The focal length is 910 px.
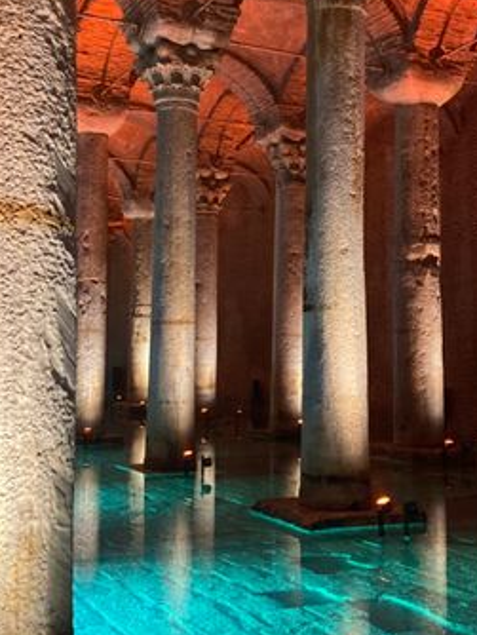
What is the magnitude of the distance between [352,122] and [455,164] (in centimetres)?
1161

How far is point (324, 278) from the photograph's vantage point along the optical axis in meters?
7.88

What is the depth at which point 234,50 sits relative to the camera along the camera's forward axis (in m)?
16.4

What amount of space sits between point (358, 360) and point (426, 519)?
153 centimetres

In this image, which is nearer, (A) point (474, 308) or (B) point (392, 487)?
(B) point (392, 487)

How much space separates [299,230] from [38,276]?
1375 cm

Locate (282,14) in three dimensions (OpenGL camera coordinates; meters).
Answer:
(0.77, 5.36, -15.82)

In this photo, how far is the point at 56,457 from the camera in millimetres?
2765

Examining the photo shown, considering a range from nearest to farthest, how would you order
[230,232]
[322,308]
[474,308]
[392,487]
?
[322,308] < [392,487] < [474,308] < [230,232]

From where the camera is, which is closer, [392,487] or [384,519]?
[384,519]

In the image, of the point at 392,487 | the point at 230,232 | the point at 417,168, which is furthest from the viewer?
the point at 230,232

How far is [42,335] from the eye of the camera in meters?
2.74

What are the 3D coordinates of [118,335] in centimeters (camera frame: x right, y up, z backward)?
(-426, -62, -3230)

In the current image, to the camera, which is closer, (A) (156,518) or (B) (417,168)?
(A) (156,518)

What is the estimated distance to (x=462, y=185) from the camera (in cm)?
1873

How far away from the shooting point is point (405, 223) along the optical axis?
500 inches

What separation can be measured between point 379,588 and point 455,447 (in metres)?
7.26

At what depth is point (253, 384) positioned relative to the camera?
2358 cm

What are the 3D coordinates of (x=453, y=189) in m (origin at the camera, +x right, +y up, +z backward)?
(4.51, 2.71, -19.06)

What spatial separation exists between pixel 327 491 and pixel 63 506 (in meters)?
5.48

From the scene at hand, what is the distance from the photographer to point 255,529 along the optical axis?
26.3 feet

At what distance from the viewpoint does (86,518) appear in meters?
8.48

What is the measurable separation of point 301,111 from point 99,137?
3945 mm
